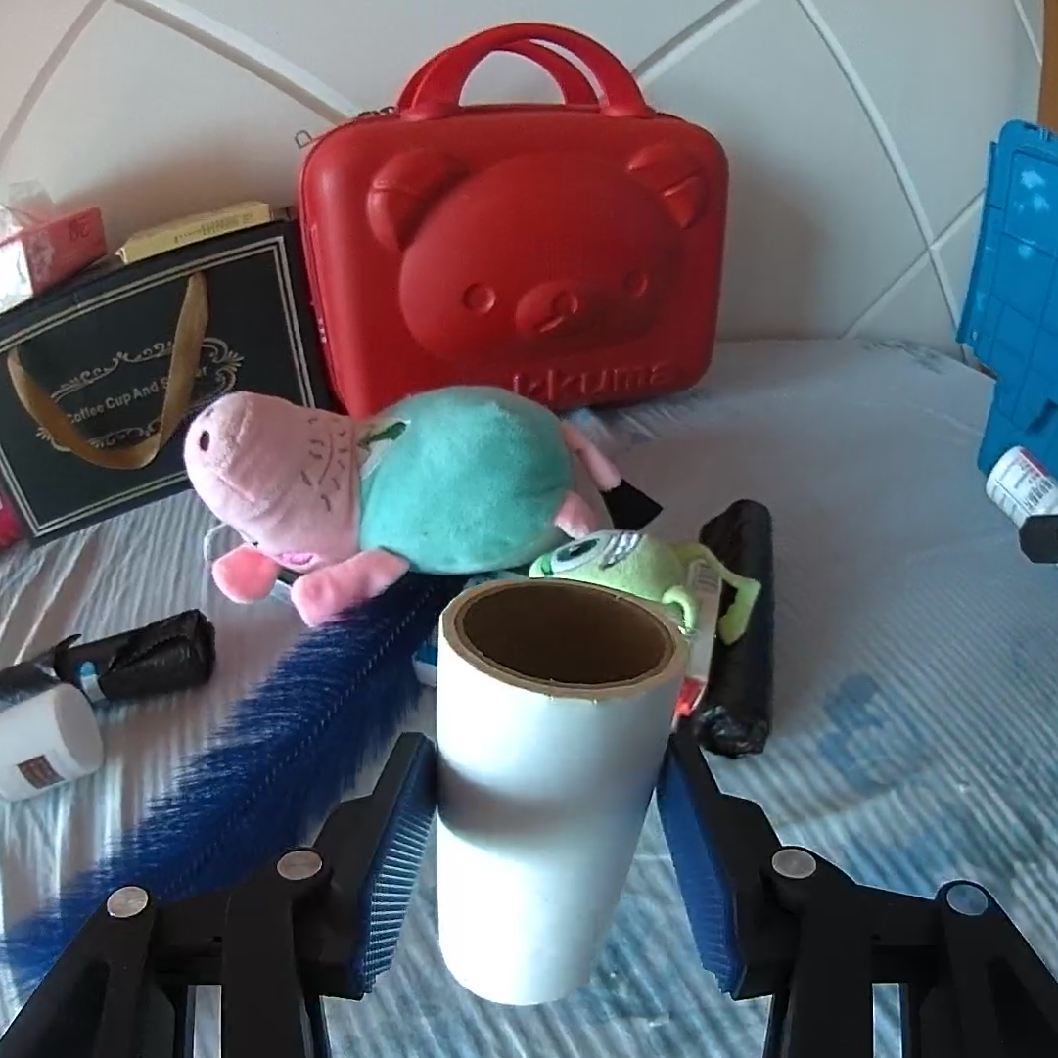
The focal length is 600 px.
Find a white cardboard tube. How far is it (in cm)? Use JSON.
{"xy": [573, 653], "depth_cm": 12.6}
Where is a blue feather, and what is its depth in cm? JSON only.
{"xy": [296, 741], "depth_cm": 23.7}
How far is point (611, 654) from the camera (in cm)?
12.4
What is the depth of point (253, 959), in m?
0.056
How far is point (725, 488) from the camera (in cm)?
40.0
